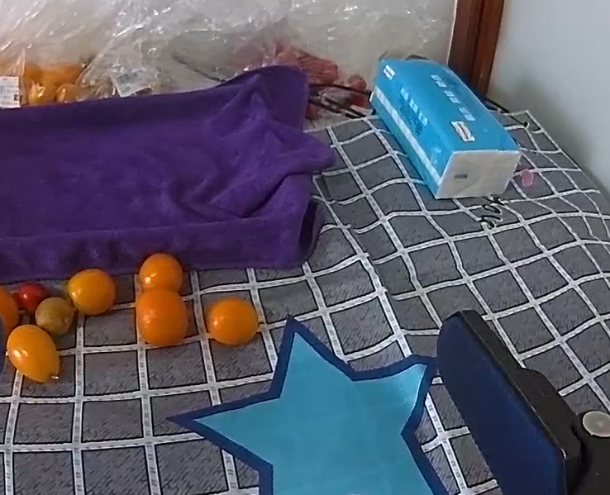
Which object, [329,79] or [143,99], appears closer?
[143,99]

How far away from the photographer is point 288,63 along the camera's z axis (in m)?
0.550

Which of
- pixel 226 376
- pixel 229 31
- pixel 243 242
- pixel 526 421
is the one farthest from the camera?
pixel 229 31

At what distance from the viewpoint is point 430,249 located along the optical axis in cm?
39.5

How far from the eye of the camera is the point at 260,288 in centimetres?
37.1

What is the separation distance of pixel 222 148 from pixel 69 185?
0.499 ft

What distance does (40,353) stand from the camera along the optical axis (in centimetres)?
28.4

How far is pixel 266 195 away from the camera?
41.2 centimetres

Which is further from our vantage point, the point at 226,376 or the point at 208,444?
the point at 226,376

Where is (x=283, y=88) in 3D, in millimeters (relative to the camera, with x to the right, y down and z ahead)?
(-20, -167, 520)

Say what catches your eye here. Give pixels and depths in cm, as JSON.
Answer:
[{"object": "towel", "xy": [97, 182], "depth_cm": 43.2}, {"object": "blue star", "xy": [329, 438], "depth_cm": 28.9}, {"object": "blue tissue box", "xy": [449, 136], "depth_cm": 42.0}]

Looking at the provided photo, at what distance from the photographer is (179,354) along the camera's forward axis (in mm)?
322

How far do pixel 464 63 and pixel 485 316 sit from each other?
1.648 feet

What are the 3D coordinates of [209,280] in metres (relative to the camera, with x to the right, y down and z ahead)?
(-0.069, 0.025, 0.371)

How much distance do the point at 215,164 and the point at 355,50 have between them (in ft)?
0.836

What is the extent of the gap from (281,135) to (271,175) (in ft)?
0.184

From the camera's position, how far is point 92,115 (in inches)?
18.74

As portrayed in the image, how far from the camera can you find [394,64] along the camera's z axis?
0.493 meters
